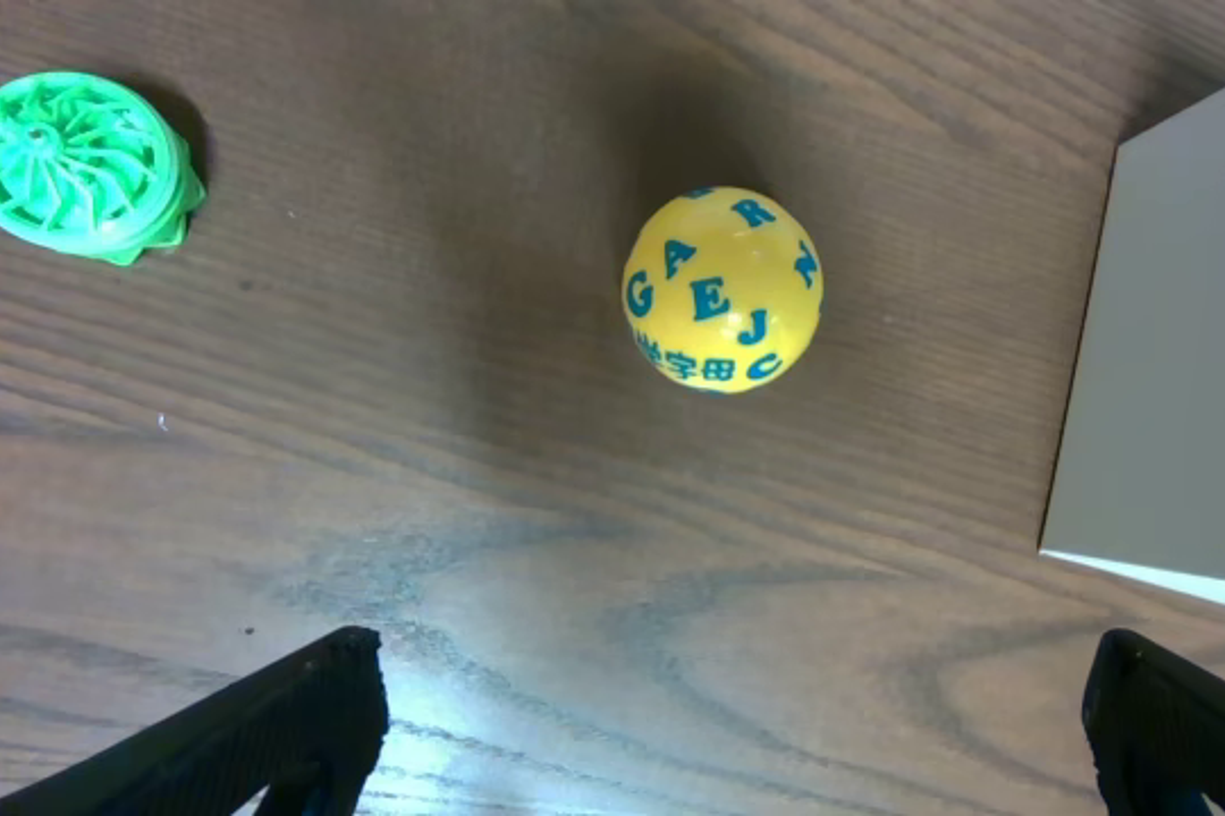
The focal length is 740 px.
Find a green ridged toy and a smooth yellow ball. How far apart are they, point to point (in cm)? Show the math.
Green ridged toy: pixel (96, 184), depth ≈ 20.9 cm
Smooth yellow ball: pixel (722, 273), depth ≈ 21.3 cm
Offset in the image plane ≈ 18.1 cm
Depth offset = 21.3 - 20.9 = 0.4 cm
Straight-line distance = √(offset in the image plane² + depth offset²) = √(18.1² + 0.4²) = 18.1 cm
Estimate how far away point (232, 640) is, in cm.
23.1
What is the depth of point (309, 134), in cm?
24.7
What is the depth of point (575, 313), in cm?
26.5
